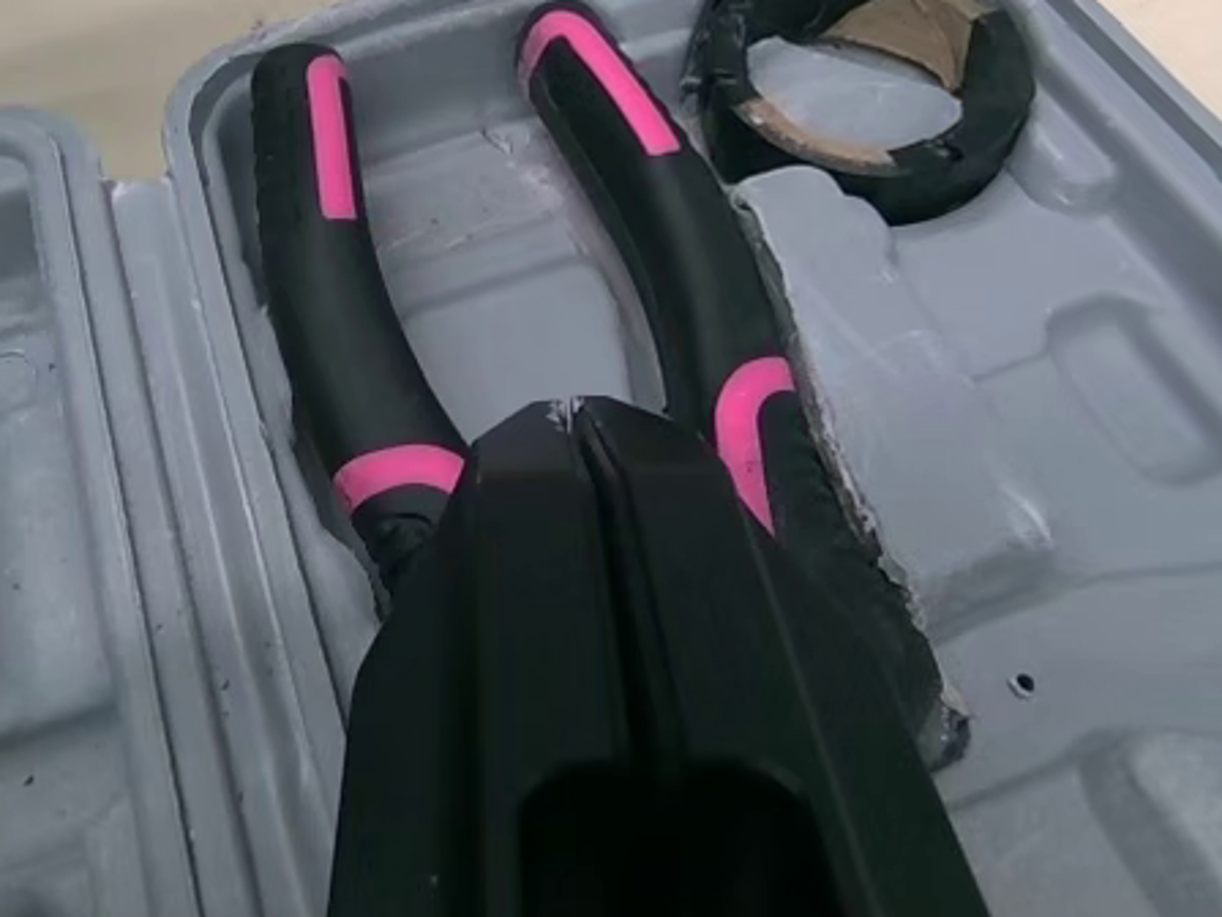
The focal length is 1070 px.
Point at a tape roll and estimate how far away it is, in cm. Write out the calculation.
Location: (887, 4)
Endpoints: (693, 38), (1024, 121)
Size in pixels = √((1024 − 693)² + (121 − 38)²) = 341 px
True size ≈ 4.3 cm
Distance from the camera = focal length × true size / size in pixels = 1070 × 4.3 / 341 = 13.5 cm
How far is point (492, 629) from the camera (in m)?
0.063
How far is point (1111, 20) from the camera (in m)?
0.137
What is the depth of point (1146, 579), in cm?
10.7
